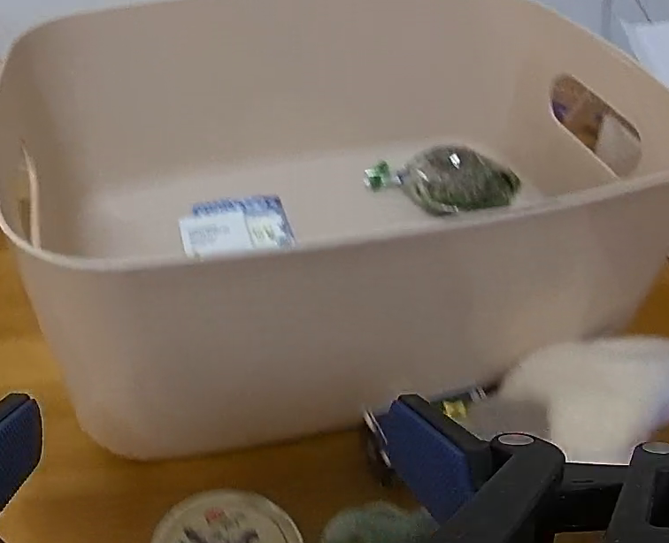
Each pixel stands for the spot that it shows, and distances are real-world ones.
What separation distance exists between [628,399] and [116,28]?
282 mm

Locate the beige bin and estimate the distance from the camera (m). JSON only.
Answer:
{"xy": [342, 340], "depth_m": 0.210}

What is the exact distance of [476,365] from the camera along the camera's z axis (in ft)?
0.850

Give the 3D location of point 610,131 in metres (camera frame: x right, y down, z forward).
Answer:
(0.185, -0.089, 0.404)

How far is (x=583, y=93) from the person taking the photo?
363mm

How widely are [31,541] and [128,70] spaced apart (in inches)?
9.20

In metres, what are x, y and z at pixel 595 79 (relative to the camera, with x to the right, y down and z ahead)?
(0.145, -0.101, 0.331)

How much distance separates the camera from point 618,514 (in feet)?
0.262

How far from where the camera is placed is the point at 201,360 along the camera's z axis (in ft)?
0.648

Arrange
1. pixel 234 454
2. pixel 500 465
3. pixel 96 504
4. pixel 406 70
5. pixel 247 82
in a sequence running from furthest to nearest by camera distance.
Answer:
pixel 406 70
pixel 247 82
pixel 234 454
pixel 96 504
pixel 500 465

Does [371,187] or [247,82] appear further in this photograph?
[371,187]

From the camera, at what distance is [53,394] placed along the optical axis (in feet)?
0.871

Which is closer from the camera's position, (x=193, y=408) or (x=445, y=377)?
(x=193, y=408)

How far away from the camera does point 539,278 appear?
22.5 centimetres

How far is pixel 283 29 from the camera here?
0.341m

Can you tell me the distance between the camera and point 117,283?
0.163 m

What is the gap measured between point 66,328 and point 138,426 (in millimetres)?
55

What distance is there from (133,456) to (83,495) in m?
0.026

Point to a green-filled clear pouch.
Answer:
[453, 180]

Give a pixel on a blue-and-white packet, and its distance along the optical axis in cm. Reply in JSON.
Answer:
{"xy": [238, 225], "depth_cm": 32.6}
